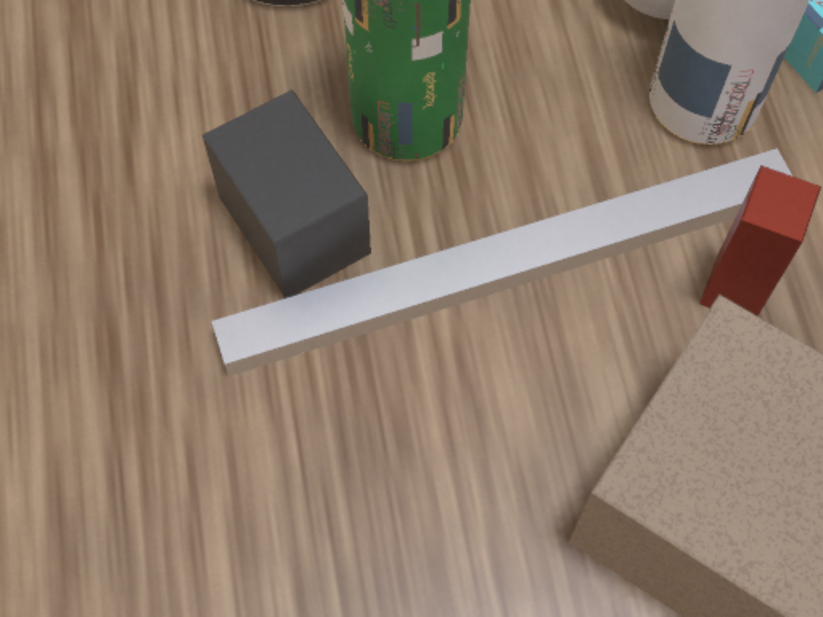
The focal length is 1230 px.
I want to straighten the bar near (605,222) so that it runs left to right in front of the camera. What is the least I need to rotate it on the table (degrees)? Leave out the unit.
19
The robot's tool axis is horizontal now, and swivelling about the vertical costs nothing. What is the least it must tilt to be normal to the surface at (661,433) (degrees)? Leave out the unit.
90
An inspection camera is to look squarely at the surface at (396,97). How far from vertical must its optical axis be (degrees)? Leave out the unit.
90
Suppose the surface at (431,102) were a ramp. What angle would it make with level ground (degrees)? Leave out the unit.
90
